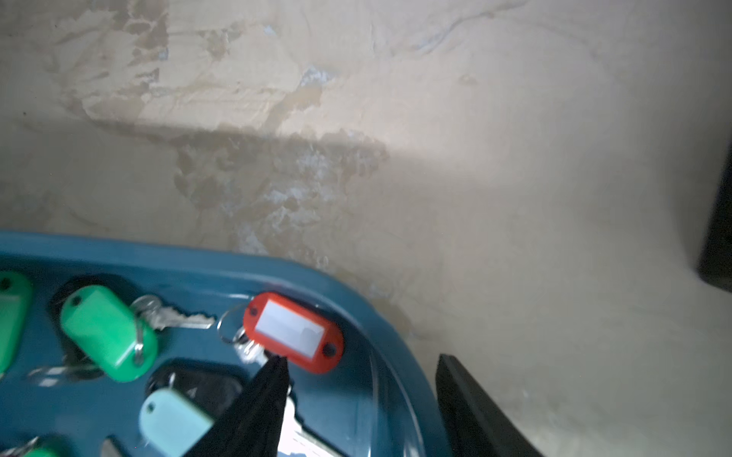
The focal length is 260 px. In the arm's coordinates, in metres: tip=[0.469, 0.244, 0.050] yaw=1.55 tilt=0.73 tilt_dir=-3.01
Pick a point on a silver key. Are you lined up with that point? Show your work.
Silver key: at (161, 316)
Going straight down, the gripper lands at: (370, 357)
Offset right in the picture ≈ -0.109 m
Offset up in the picture ≈ 0.015 m
Picture right, in the arm's axes = (cos(yaw), sin(yaw)) = (cos(1.55), sin(1.55)) = (0.021, 1.000)
Picture up, in the arm's axes = (-sin(yaw), cos(yaw)) = (-1.000, 0.021)
Move = offset right × picture right + offset up × picture up = -0.109 × (0.021, 1.000) + 0.015 × (-1.000, 0.021) = (-0.017, -0.109) m
Target = tip + move = (0.469, 0.244) + (-0.017, -0.109) = (0.452, 0.135) m
Length of the move = √((-0.017)² + (-0.109)²) = 0.110 m
Lined up (within 0.02 m)? 0.110 ≥ 0.02, so no
